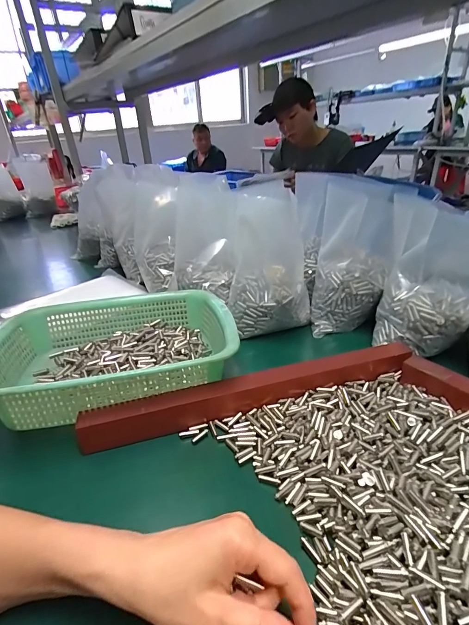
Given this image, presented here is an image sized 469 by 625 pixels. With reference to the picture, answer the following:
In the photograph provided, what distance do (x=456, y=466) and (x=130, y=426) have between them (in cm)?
31.6

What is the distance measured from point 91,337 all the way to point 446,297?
0.509 metres

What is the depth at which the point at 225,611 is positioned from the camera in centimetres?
19.1

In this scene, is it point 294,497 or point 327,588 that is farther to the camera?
point 294,497

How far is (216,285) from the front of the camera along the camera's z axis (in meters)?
0.583

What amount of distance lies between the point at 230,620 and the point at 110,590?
0.236 ft

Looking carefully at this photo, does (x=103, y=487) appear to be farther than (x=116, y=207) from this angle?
No

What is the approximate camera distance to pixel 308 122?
129.9 cm

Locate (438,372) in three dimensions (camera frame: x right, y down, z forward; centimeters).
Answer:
(23.3, 6.8, 39.0)

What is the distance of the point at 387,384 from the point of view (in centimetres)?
41.9

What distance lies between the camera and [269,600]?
211 mm

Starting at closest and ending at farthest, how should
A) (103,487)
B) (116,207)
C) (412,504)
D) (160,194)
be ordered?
(412,504) → (103,487) → (160,194) → (116,207)

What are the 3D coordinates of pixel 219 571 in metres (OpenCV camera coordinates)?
(-0.009, 0.151, 0.200)

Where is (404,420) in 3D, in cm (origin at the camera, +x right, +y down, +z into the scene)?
(17.4, 11.0, 35.0)

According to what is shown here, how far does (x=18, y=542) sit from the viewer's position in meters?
0.228

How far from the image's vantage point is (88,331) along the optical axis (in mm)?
536

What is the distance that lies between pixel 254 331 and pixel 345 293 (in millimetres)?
151

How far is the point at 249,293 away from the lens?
0.525 m

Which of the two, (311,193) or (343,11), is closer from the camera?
(311,193)

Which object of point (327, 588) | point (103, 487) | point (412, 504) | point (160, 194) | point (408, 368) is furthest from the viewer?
point (160, 194)

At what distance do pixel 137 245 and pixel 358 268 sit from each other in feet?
1.578

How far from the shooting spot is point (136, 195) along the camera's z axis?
739 mm

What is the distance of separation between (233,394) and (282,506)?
121 millimetres
